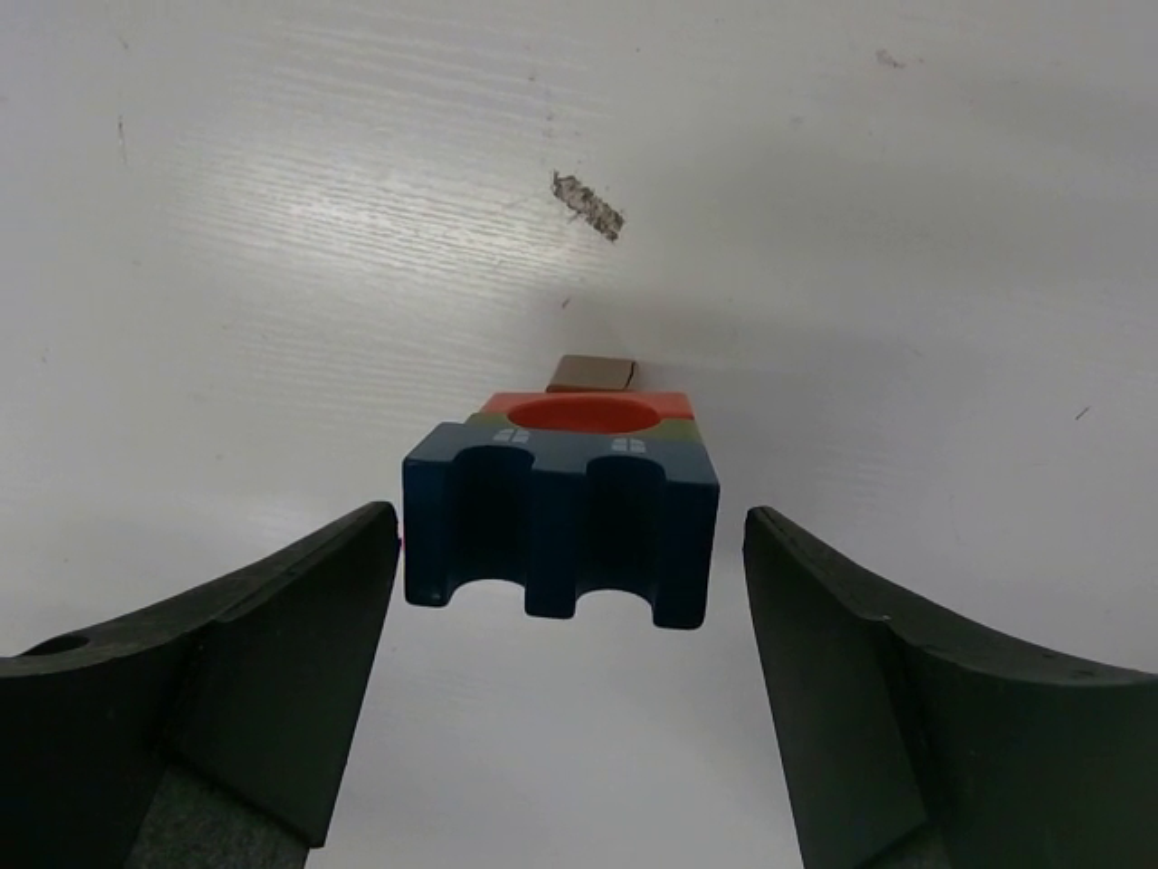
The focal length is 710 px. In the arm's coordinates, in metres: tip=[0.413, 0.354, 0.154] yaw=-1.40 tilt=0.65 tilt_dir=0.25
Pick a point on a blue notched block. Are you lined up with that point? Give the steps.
Blue notched block: at (558, 522)
Spot straight below the gripper: (567, 520)
Error right in the image ≈ 0.000 m
Error up in the image ≈ 0.004 m
Image right, in the arm's axes = (cos(yaw), sin(yaw)) = (cos(-1.40), sin(-1.40)) = (0.170, -0.985)
Image up, in the arm's axes = (-sin(yaw), cos(yaw)) = (0.985, 0.170)
Move = error right * image right + error up * image up = 0.000 * (0.170, -0.985) + 0.004 * (0.985, 0.170) = (0.004, 0.001) m
Target = tip + move = (0.413, 0.354) + (0.004, 0.001) = (0.417, 0.355) m
Distance to move = sqrt(0.004^2 + 0.001^2) = 0.004 m
Lined up (within 0.02 m)? 0.004 < 0.02, so yes
